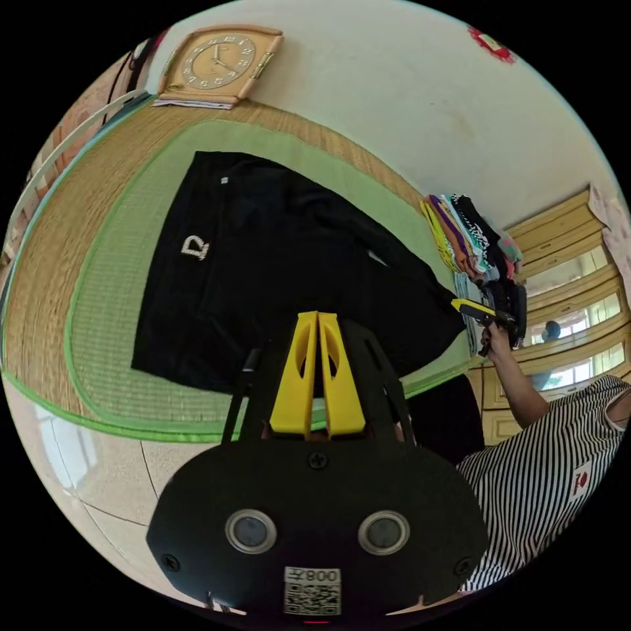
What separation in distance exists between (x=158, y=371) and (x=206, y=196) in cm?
34.1

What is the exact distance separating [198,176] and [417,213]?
1.070 m

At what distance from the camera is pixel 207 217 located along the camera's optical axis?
0.938 feet

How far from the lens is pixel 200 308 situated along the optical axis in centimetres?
24.7

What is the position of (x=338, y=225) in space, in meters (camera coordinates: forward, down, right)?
(0.446, -0.249, 0.056)

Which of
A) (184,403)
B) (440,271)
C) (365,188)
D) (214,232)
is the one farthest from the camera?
(440,271)

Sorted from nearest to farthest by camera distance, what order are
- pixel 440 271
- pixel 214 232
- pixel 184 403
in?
pixel 184 403 < pixel 214 232 < pixel 440 271

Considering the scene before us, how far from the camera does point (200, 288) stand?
0.835ft

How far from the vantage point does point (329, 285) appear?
0.385m

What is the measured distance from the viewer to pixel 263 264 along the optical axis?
0.320 metres

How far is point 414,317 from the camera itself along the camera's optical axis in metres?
0.530

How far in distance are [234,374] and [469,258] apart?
1195mm

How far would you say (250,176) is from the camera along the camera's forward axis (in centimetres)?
34.0

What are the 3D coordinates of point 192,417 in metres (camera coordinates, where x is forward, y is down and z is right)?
(0.211, 0.140, -0.183)

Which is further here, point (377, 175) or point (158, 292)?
point (377, 175)

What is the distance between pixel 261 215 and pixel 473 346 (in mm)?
1110

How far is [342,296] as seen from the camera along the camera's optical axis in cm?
39.6

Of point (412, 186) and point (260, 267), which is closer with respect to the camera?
point (260, 267)

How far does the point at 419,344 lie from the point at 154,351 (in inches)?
24.92

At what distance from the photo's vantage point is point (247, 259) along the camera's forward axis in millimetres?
307

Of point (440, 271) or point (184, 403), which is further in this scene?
point (440, 271)

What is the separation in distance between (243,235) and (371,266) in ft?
1.108

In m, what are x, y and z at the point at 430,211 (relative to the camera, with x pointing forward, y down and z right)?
(0.928, -0.694, 0.725)
